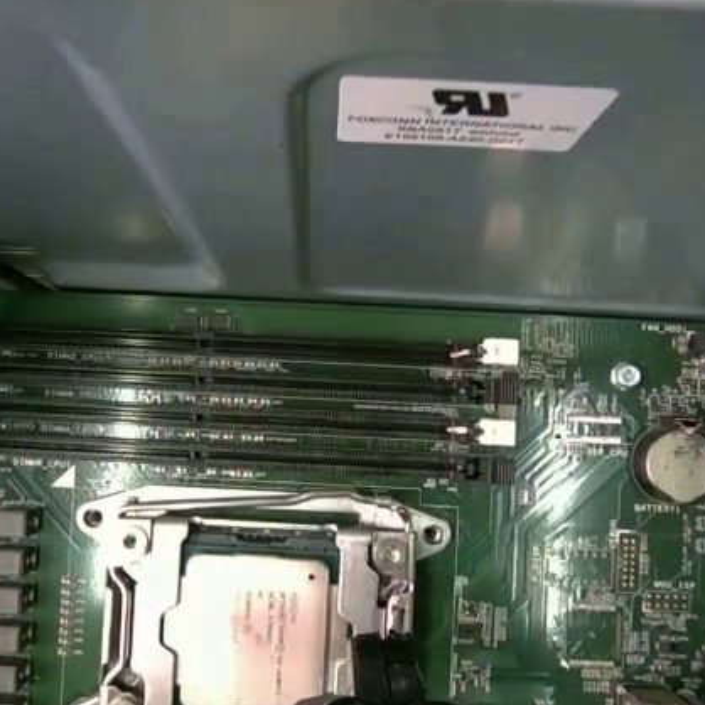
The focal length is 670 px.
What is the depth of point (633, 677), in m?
0.183
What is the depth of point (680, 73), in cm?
6.6
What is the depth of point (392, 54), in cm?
6.5
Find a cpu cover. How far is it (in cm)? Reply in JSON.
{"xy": [252, 523], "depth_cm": 18.2}
